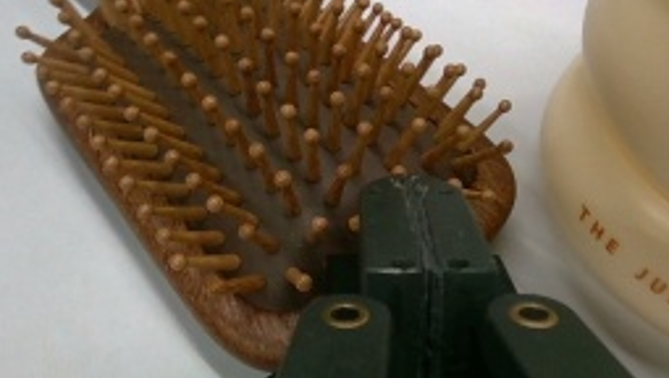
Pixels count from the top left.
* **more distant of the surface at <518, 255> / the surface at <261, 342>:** the surface at <518, 255>
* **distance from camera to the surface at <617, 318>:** 12.9 cm
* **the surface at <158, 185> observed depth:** 11.4 cm
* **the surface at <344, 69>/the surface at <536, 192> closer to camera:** the surface at <344, 69>
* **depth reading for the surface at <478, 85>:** 13.3 cm
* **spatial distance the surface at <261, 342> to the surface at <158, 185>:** 3.9 cm
